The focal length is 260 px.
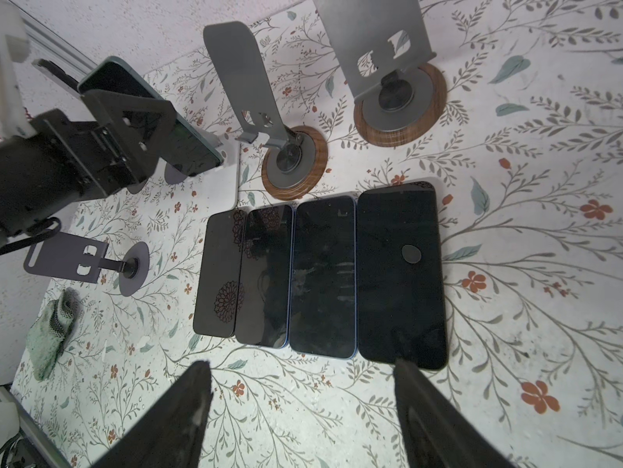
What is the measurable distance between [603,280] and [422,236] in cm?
11.2

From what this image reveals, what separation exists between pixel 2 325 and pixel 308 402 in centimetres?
75.7

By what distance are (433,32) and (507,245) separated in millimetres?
227

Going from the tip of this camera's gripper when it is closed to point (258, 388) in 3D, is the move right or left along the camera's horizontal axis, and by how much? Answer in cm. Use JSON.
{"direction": "left", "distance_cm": 5.2}

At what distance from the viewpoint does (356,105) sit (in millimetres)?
295

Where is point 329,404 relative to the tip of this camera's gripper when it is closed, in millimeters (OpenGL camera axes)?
(20, -95, -143)

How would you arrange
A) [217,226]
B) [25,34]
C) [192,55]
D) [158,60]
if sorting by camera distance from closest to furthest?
[25,34] < [217,226] < [192,55] < [158,60]

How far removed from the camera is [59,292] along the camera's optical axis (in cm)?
53.9

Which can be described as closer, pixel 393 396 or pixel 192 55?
pixel 393 396

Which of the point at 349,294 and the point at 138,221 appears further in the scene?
the point at 138,221

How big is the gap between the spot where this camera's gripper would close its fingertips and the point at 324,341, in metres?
0.16

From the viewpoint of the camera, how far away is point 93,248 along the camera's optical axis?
0.39 meters

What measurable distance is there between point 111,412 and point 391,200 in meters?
0.47

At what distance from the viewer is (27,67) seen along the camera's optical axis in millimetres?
572

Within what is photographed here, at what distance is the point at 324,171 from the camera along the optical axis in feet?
0.99

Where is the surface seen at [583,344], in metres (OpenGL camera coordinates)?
(0.176, -0.067, -0.177)

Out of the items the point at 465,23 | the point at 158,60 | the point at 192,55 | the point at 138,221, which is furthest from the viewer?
the point at 158,60

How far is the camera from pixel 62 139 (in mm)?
179

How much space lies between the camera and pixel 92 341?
434 mm

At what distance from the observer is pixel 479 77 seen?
0.817ft

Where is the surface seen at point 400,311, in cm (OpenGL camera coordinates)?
(7.4, -6.1, -22.3)

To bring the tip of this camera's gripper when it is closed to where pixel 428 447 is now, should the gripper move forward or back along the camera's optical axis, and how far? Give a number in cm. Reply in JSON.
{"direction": "back", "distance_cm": 1.8}

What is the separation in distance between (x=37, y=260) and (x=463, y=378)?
50.5 centimetres

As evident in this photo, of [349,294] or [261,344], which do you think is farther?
[261,344]

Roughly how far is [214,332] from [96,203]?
0.47 metres

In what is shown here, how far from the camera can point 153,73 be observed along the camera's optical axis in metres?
0.60

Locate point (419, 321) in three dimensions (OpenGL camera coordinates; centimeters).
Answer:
(8.7, -6.6, -21.5)
